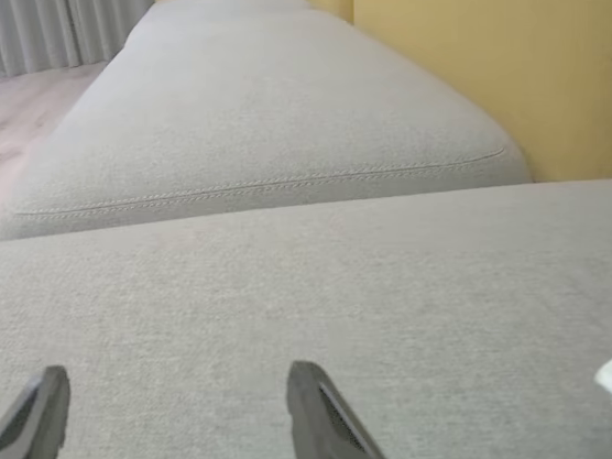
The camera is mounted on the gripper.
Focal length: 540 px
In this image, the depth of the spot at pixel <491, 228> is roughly 13.3 inches.
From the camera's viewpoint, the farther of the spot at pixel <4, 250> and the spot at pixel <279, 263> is the spot at pixel <4, 250>.
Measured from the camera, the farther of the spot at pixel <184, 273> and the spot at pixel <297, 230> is the spot at pixel <297, 230>.
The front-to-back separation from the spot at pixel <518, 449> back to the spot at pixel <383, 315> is 2.6 inches.
